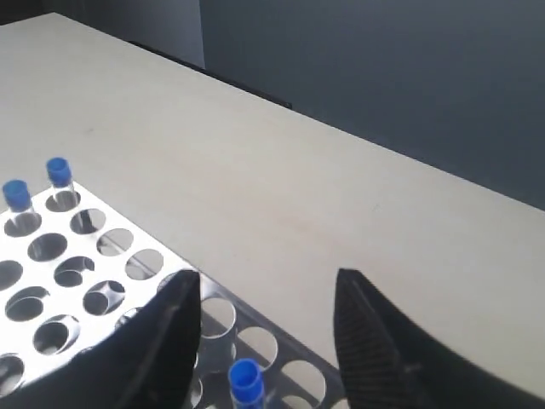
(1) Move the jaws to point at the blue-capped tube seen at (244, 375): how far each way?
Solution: About 0.010 m to the left and 0.056 m down.
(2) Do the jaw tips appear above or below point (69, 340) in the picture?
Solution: The jaw tips appear above point (69, 340) in the picture.
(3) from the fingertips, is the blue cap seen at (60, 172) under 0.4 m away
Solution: yep
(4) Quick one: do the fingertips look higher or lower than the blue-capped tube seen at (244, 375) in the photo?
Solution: The fingertips are higher in the photo.
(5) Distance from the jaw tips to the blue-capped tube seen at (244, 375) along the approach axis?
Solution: 0.030 m or so.
